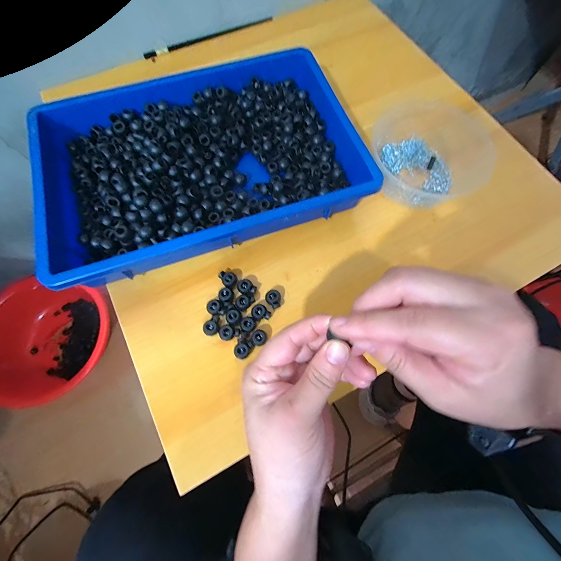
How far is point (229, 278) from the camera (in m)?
0.31
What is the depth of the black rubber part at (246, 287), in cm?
31.1
